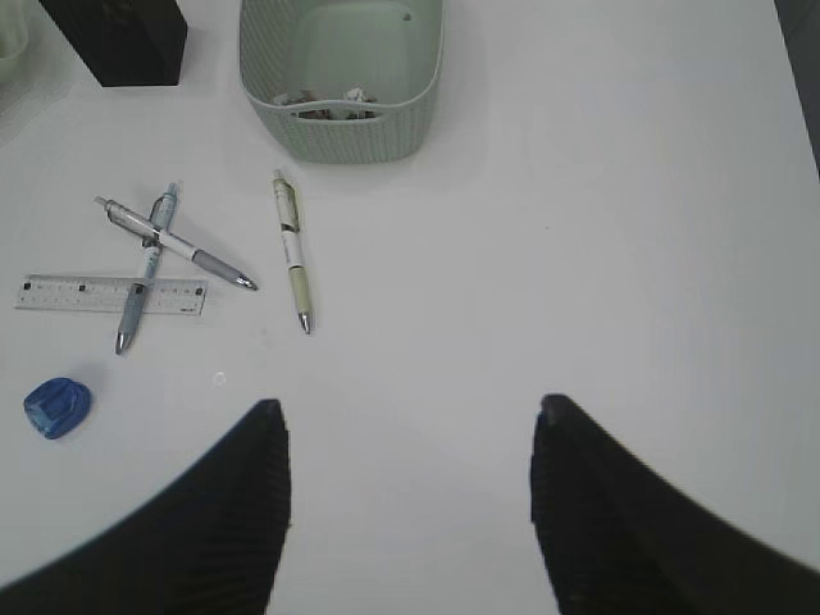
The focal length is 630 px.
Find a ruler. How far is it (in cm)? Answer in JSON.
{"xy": [64, 294], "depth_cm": 50.9}
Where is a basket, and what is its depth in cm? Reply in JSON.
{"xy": [320, 48], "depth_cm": 59.0}
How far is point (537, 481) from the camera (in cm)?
11.5
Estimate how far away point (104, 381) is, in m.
0.482
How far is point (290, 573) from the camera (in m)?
0.426
